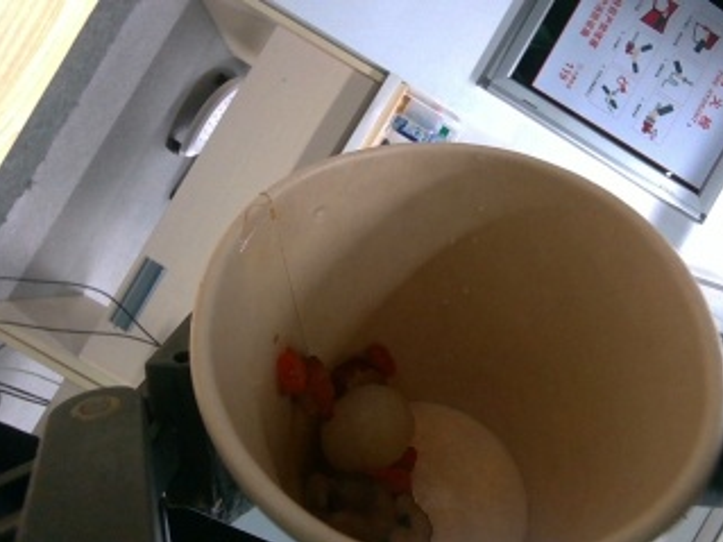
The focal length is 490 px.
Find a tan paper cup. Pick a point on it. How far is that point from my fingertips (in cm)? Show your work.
Where the fingertips would meet: at (425, 301), depth ≈ 11.2 cm
Tan paper cup: at (463, 341), depth ≈ 13.5 cm
Forward = object depth − fingertip depth = 13.5 − 11.2 = 2.3 cm
Right of the fingertips ≈ 1.2 cm
Down from the fingertips ≈ 1.2 cm
Straight-line distance = √(forward² + right² + down²) = √(2.3² + 1.2² + 1.2²) = 2.9 cm
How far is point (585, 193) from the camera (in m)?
0.089
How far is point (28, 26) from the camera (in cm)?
34.2
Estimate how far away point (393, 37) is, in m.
1.407
